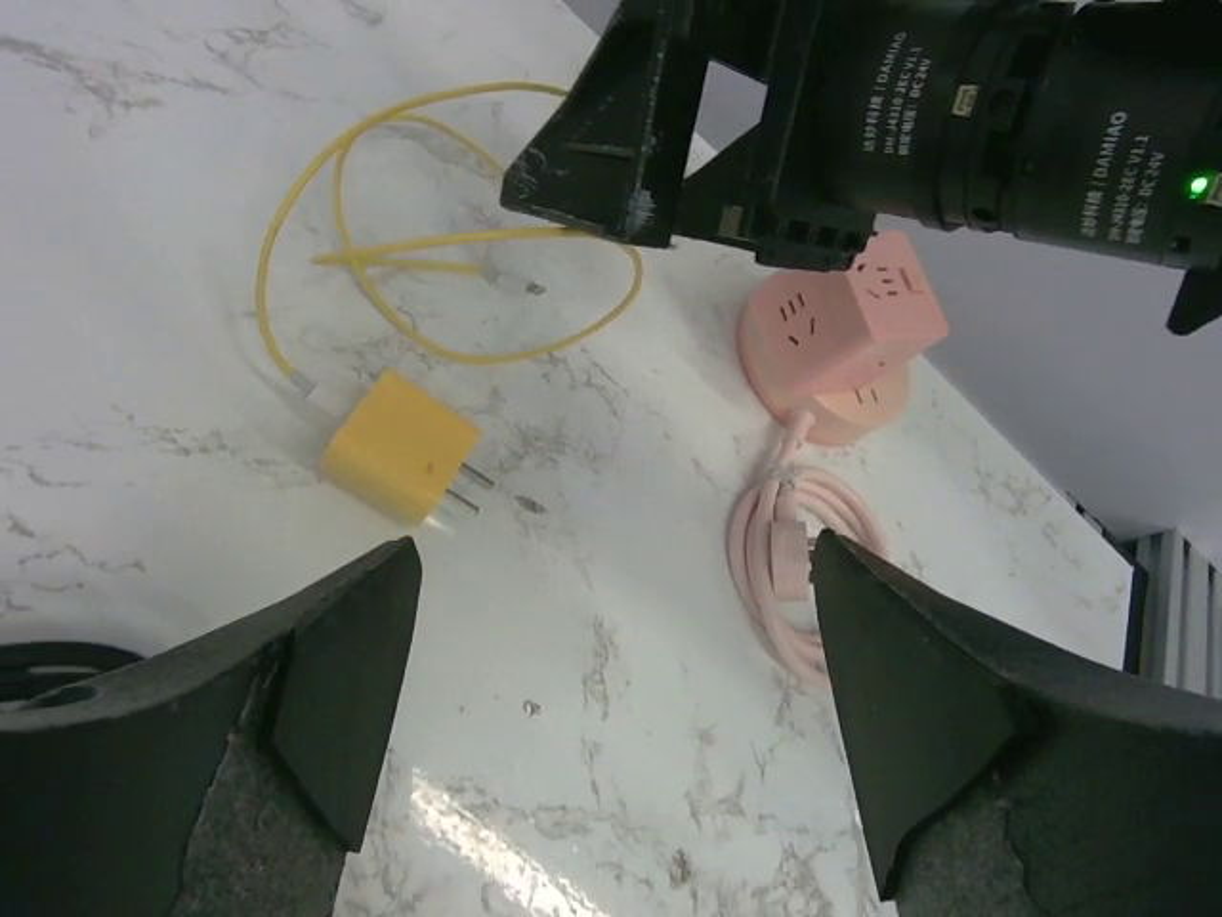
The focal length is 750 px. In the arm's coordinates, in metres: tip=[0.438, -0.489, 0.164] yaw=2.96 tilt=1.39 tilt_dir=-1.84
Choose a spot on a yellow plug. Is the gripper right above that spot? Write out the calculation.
Yellow plug: pixel (403, 449)
Going straight down, the gripper lands at: (433, 689)
Offset right in the picture: about -0.027 m
Offset up in the picture: about 0.075 m
Picture right, in the arm's axes = (cos(yaw), sin(yaw)) = (cos(2.96), sin(2.96)) = (-0.984, 0.181)
Picture up, in the arm's axes = (-sin(yaw), cos(yaw)) = (-0.181, -0.984)
Move = offset right * picture right + offset up * picture up = -0.027 * (-0.984, 0.181) + 0.075 * (-0.181, -0.984) = (0.013, -0.079) m
Target = tip + move = (0.438, -0.489) + (0.013, -0.079) = (0.451, -0.568) m
Length of the move = sqrt(0.013^2 + (-0.079)^2) = 0.080 m
Lined up (within 0.02 m)? 0.080 >= 0.02, so no
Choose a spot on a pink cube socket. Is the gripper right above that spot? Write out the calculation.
Pink cube socket: pixel (869, 325)
Going straight down, the gripper lands at: (433, 689)
Offset right in the picture: about 0.151 m
Offset up in the picture: about 0.152 m
Picture right, in the arm's axes = (cos(yaw), sin(yaw)) = (cos(2.96), sin(2.96)) = (-0.984, 0.181)
Picture up, in the arm's axes = (-sin(yaw), cos(yaw)) = (-0.181, -0.984)
Move = offset right * picture right + offset up * picture up = 0.151 * (-0.984, 0.181) + 0.152 * (-0.181, -0.984) = (-0.176, -0.122) m
Target = tip + move = (0.438, -0.489) + (-0.176, -0.122) = (0.262, -0.611) m
Length of the move = sqrt((-0.176)^2 + (-0.122)^2) = 0.214 m
Lined up (within 0.02 m)? 0.214 >= 0.02, so no
